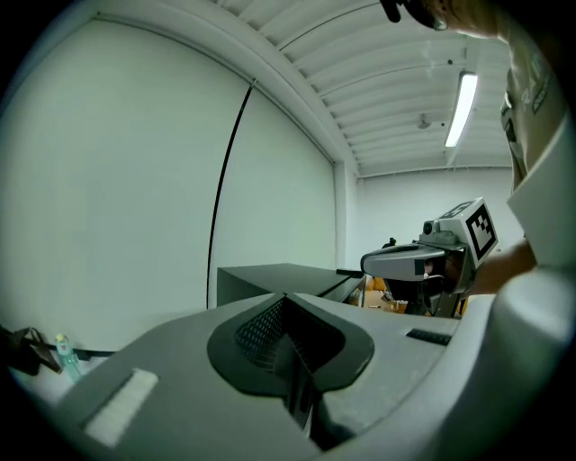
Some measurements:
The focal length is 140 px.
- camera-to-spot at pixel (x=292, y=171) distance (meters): 1.33
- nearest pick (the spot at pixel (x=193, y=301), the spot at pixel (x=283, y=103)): spot at pixel (x=193, y=301)
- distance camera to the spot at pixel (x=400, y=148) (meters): 1.85
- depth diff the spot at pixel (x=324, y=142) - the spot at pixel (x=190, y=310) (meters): 1.15
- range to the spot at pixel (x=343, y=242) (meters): 1.97
